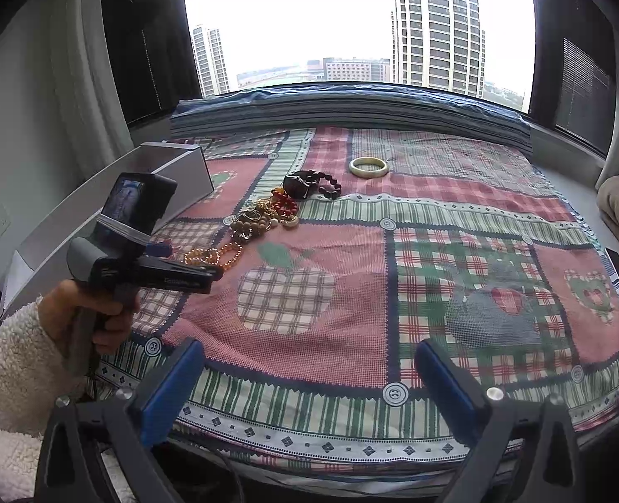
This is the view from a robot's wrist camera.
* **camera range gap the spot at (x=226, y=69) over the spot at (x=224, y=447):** 22.9 inches
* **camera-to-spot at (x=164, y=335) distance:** 9.5 inches
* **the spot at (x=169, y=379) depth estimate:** 2.9 inches
